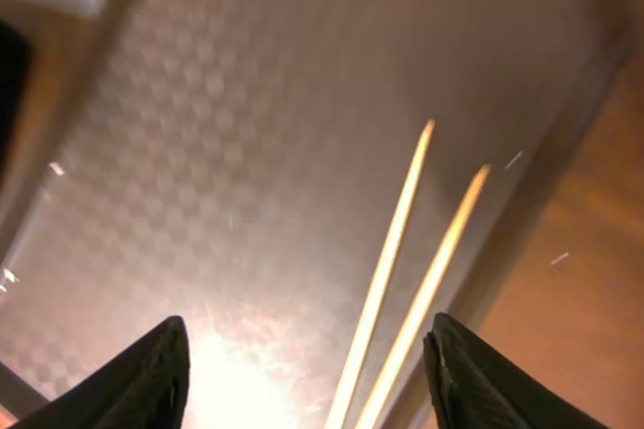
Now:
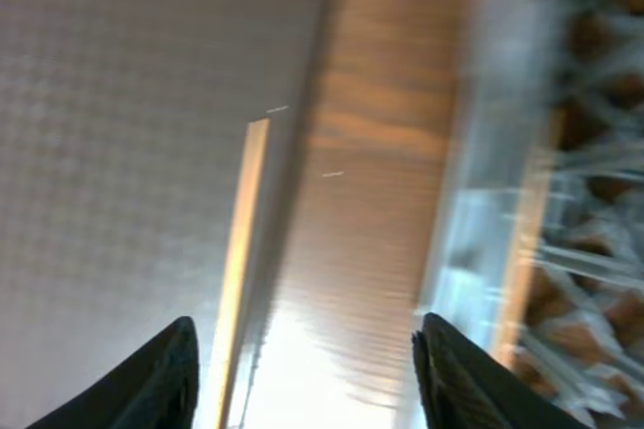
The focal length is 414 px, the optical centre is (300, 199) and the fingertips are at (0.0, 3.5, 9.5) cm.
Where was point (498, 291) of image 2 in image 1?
out of view
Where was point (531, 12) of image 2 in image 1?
out of view
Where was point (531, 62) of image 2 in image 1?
out of view
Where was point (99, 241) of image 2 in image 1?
[245, 253]
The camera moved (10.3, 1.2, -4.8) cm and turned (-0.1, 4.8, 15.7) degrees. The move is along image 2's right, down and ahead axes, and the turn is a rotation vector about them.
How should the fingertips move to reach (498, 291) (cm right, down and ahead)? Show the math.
In image 1: out of view, so can't triangulate
Estimated depth ≈ 25.1 cm
Right of the camera = (x - centre x) × depth / focal length = (498 - 300) × 25.1 / 414 = 12.0 cm
Down from the camera = (y - centre y) × depth / focal length = (291 - 199) × 25.1 / 414 = 5.6 cm
Offset = (right, down, depth) - fingertips = (12.0, 5.6, 25.1) - (0.0, 3.5, 9.5) = (12.0, 2.1, 15.6) cm
Would the fingertips close on that exact spot? no
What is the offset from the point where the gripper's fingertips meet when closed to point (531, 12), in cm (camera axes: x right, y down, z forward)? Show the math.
In image 1: out of view, so can't triangulate
Estimated depth ≈ 25.1 cm
Right of the camera ≈ 14.2 cm
Down from the camera ≈ -11.5 cm
Offset = (right, down, depth) - fingertips = (14.2, -11.5, 25.1) - (0.0, 3.5, 9.5) = (14.2, -15.0, 15.6) cm
Would the fingertips close on that exact spot? no
